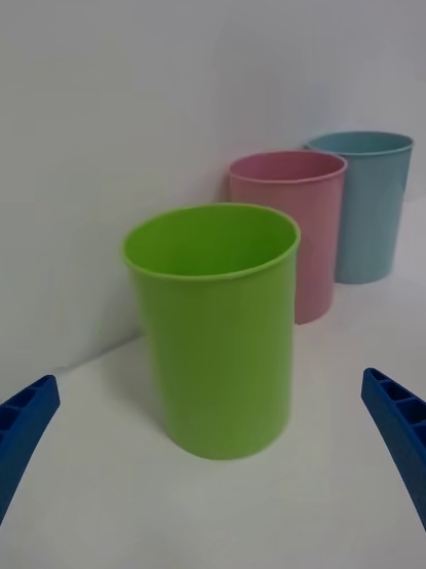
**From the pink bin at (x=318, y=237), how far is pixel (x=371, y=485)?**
11.7 inches

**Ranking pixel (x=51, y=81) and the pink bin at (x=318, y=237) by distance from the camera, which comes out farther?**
the pink bin at (x=318, y=237)

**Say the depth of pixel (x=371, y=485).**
15.0 inches

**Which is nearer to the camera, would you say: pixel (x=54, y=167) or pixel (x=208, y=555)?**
pixel (x=208, y=555)

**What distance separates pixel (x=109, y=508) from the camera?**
15.2 inches

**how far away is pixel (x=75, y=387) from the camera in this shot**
20.9 inches

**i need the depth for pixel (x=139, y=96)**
18.9 inches

